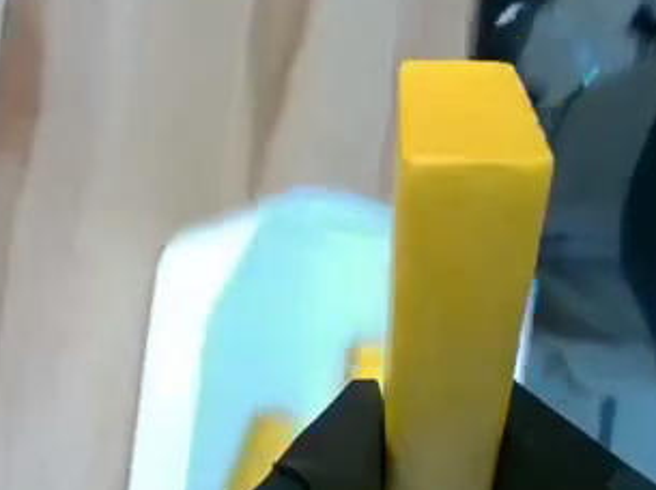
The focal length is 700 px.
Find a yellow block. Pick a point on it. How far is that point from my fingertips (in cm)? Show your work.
Where the fingertips would meet: at (430, 416), depth ≈ 11.0 cm
Yellow block: at (474, 170), depth ≈ 6.5 cm
Forward = object depth − fingertip depth = 6.5 − 11.0 = -4.5 cm
Right of the fingertips ≈ 0.0 cm
Down from the fingertips ≈ -3.1 cm
Straight-line distance = √(forward² + right² + down²) = √((-4.5)² + 0.0² + (-3.1)²) = 5.5 cm
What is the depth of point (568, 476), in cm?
7.4
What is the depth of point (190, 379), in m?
0.271
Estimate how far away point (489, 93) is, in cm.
7.7
